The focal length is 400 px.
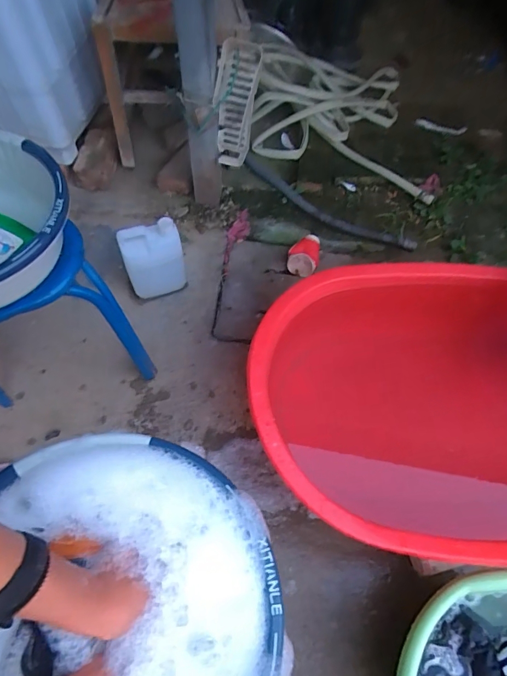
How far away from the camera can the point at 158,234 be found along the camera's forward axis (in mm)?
1016

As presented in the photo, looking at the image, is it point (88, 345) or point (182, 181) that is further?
point (182, 181)

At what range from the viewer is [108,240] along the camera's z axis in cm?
120.6

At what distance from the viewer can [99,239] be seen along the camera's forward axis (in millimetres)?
1214

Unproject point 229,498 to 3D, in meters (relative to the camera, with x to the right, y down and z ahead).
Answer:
(-0.026, 0.172, 0.432)

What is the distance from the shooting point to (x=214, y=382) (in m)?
1.096

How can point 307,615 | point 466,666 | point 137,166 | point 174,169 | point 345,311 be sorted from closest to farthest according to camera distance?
point 466,666 → point 307,615 → point 345,311 → point 174,169 → point 137,166

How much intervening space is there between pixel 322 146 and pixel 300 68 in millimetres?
343

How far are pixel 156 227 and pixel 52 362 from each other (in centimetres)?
46.0

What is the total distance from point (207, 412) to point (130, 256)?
456mm

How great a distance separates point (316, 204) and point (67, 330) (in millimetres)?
871

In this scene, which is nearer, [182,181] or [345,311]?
[345,311]

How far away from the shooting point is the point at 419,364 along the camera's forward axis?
105.6 centimetres

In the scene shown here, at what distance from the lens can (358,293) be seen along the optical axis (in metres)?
1.017

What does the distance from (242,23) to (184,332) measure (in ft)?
2.724

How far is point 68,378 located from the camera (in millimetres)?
1066

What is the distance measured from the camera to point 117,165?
1.375 metres

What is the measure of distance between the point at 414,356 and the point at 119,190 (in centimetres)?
103.1

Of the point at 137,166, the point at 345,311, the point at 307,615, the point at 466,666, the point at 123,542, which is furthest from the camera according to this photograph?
the point at 137,166

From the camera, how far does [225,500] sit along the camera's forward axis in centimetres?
43.1

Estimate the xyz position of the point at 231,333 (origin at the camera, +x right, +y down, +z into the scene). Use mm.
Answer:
(-63, -12, 1178)

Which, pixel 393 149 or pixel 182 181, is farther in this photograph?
pixel 393 149

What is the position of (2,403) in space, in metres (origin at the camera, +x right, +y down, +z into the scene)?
(-0.622, 0.162, 1.000)
